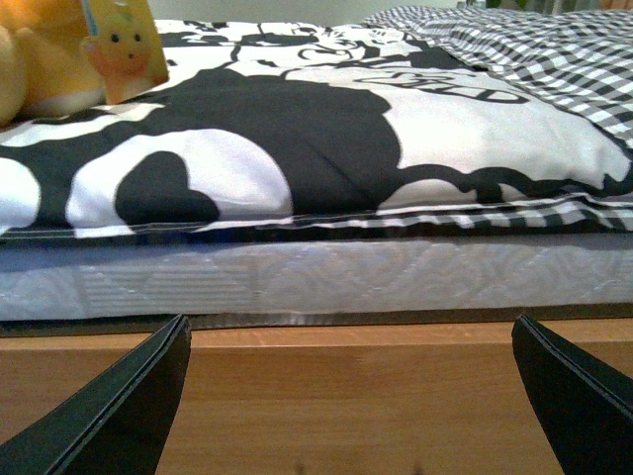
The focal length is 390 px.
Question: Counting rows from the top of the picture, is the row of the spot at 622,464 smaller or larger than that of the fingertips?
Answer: larger

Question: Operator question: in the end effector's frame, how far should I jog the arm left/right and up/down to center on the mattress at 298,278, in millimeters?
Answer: left by 19 mm, down by 71 mm

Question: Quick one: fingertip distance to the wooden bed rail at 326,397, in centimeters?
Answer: about 18.7 cm

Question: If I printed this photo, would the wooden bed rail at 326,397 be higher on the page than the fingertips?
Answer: no

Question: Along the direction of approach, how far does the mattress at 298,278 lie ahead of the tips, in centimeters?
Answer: about 12.1 cm

